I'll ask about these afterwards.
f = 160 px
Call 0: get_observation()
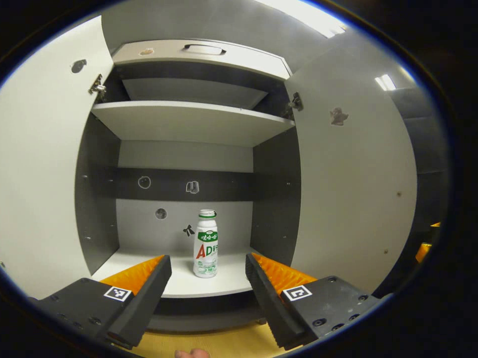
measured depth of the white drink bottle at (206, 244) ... 331 millimetres
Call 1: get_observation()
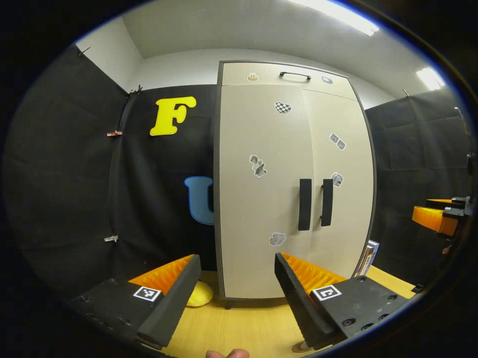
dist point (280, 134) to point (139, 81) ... 1237 millimetres
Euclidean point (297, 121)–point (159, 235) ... 911 millimetres
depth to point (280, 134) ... 381 millimetres
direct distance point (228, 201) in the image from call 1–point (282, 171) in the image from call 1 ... 156 millimetres
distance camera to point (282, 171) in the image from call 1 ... 374 millimetres
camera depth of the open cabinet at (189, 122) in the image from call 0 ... 369 millimetres
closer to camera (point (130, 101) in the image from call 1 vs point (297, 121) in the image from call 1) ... Point (297, 121) in the image from call 1
